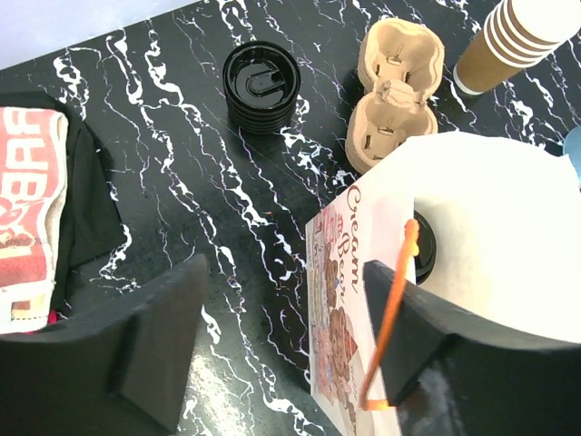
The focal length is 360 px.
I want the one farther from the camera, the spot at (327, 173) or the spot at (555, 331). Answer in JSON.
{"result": "spot at (327, 173)"}

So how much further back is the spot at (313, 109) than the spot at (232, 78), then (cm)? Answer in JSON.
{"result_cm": 8.3}

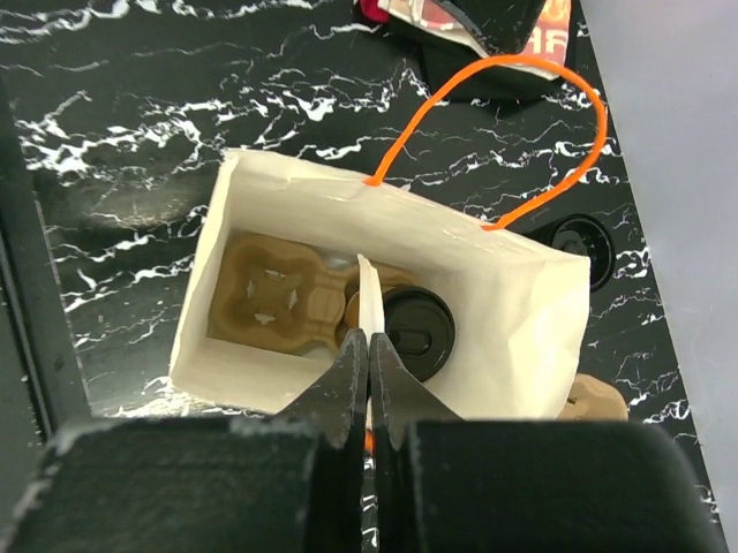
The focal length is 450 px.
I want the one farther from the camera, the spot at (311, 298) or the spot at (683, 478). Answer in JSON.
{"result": "spot at (311, 298)"}

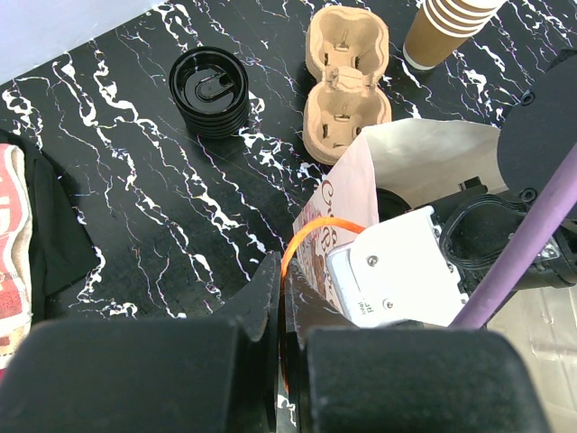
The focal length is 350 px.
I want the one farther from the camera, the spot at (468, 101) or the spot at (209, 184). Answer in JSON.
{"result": "spot at (468, 101)"}

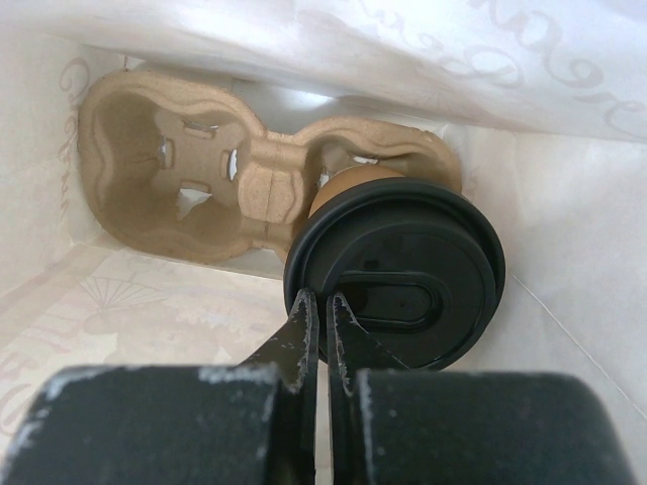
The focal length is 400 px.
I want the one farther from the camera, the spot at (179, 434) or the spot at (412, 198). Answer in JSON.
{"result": "spot at (412, 198)"}

